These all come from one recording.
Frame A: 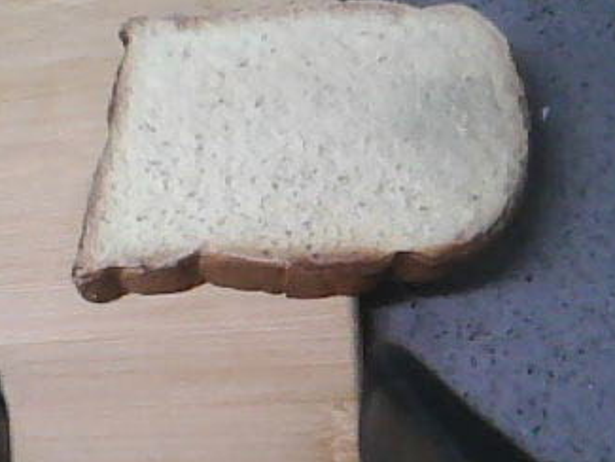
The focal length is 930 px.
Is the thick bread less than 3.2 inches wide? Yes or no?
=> No.
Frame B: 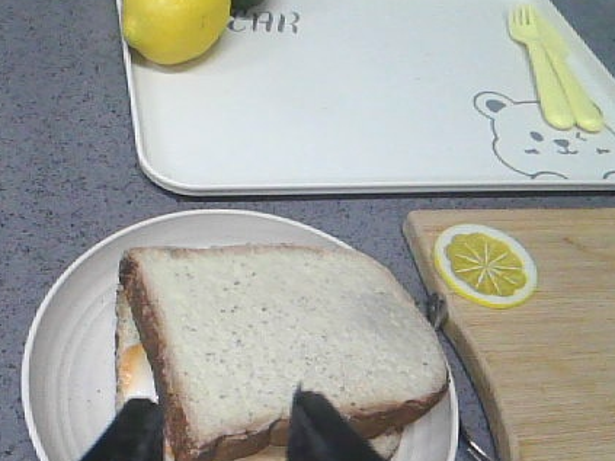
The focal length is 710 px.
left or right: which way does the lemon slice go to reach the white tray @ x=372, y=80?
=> Left.
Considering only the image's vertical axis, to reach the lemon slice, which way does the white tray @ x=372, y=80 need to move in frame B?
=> Down.
